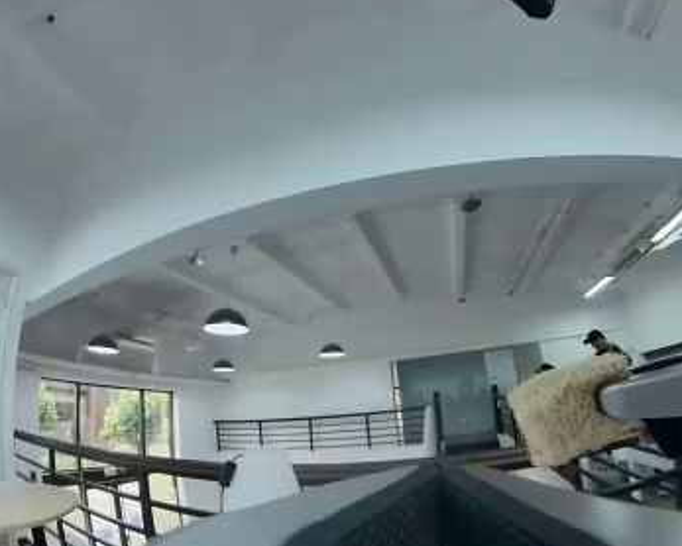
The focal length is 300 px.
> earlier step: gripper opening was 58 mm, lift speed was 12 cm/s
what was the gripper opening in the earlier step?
58 mm
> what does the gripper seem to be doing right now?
holding up a fluffy piece of material
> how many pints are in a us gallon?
there are 8 us pints in a us gallon.
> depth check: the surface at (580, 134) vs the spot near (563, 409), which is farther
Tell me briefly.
Probably the surface at (580, 134).
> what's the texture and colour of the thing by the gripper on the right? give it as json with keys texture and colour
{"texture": "fluffy", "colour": "cream"}
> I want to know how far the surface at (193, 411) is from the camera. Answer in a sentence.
It's roughly 6.87 metres from the lens.
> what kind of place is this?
it's a bright indoor space with white walls, dark railings and hanging dome lamps.
